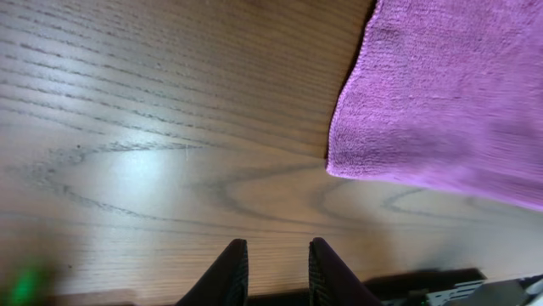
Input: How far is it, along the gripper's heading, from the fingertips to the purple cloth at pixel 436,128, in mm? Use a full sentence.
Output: The approach-axis offset between the TCP and the purple cloth at pixel 436,128 is 171 millimeters.
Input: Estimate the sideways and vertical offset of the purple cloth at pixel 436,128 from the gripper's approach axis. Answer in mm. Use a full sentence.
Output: The sideways and vertical offset from the gripper's axis to the purple cloth at pixel 436,128 is 153 millimeters right and 20 millimeters down.
